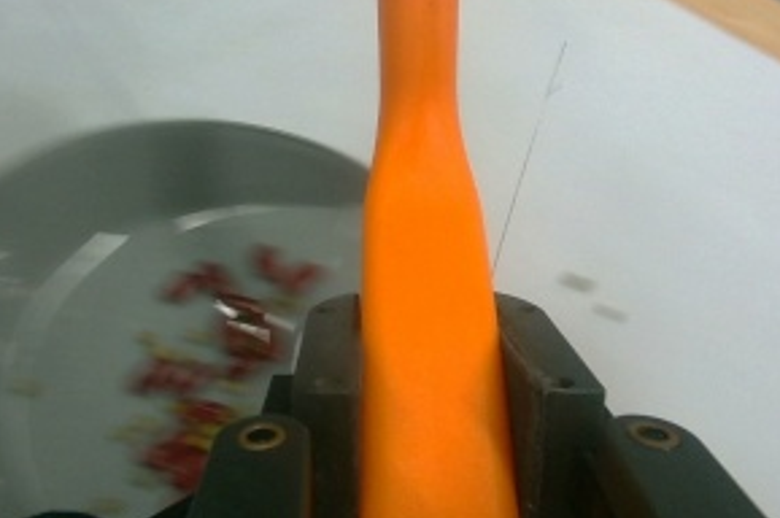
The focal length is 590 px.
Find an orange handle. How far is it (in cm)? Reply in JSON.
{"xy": [433, 392], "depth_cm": 8.4}
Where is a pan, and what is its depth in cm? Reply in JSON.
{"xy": [66, 257], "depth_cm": 22.9}
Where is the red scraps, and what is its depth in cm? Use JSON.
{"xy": [165, 376], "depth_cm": 20.3}
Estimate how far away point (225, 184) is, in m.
0.242
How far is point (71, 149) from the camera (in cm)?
20.7
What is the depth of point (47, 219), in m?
0.221
